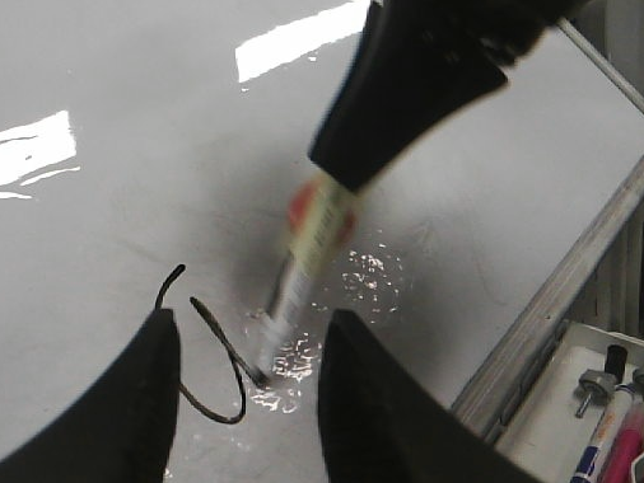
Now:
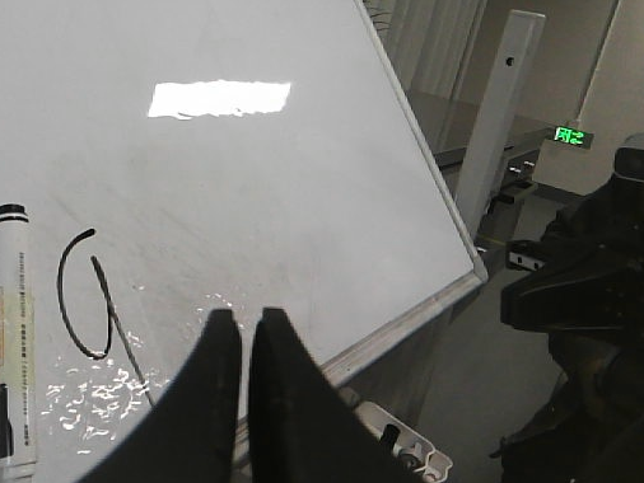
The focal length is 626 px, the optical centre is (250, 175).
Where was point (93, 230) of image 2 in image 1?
[182, 266]
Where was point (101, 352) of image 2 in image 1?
[237, 413]
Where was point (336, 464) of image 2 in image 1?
on the gripper
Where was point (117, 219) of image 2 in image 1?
[206, 241]
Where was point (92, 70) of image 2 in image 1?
[123, 75]
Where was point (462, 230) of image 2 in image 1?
[631, 93]
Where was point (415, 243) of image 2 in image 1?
[578, 130]
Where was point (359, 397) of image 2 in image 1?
[562, 322]
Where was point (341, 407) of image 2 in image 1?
on the gripper
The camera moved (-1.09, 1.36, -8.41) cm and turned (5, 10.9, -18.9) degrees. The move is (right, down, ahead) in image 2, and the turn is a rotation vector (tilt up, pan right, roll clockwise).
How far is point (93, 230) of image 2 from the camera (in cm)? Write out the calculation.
Match in image 1: (182, 266)
Lens distortion: small
Corrected for the turn = (182, 266) rotated by (-5, -10.9, 18.9) degrees = (20, 278)
Disparity in x = 20 - 93 = -73 px
Pixels from centre = 20 - 250 = -230 px
Depth = (focal length × move right - pixels from centre × move ahead) / disparity = (626 × (-1.09) - (-230) × (-8.41)) / (-73) = (-682.34 - 1934.3) / (-73) = -2616.64 / (-73) = 35.8 cm
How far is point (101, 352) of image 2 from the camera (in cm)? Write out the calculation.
Match in image 1: (237, 413)
Lens distortion: small
Corrected for the turn = (237, 413) rotated by (-5, -10.9, 18.9) degrees = (23, 448)
Disparity in y = 448 - 352 = 96 px
Pixels from centre = 448 - 175 = 273 px
Depth = (focal length × move down - pixels from centre × move ahead) / disparity = (626 × 1.36 - 273 × (-8.41)) / 96 = (851.36 - (-2295.93)) / 96 = 3147.29 / 96 = 32.8 cm
